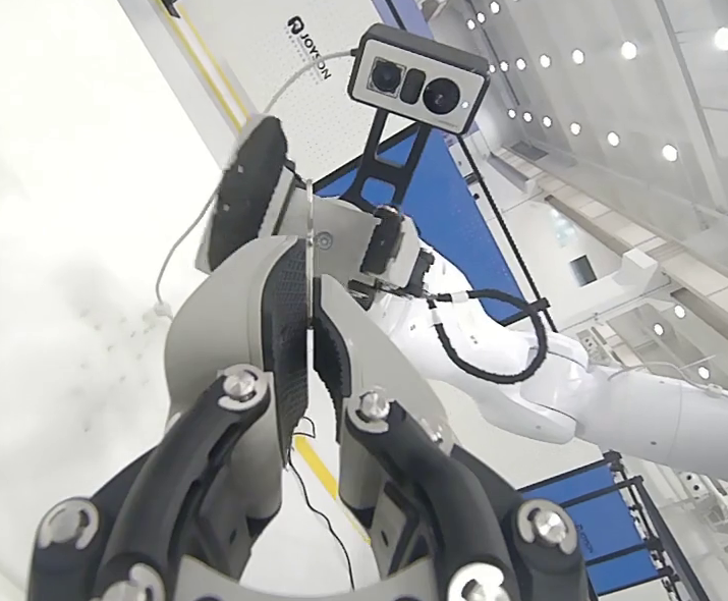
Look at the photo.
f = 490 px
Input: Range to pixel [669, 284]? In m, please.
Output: The camera is 9.022 meters from pixel [669, 284].
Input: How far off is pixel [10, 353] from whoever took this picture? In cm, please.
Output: 26.7 centimeters or so.
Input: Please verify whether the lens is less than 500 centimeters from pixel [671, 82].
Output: No
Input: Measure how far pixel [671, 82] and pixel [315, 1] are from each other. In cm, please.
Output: I get 755.9 centimeters.
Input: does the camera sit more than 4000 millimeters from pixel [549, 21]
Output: Yes
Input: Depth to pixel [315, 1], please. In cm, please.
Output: 258.7 centimeters, roughly.
